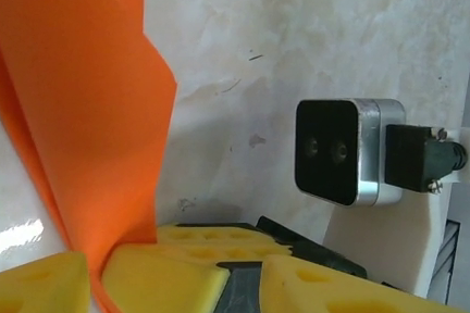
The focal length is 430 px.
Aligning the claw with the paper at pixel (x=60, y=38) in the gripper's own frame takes 33 mm to the left and 39 mm up.
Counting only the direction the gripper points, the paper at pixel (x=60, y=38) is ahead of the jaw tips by 48 mm.
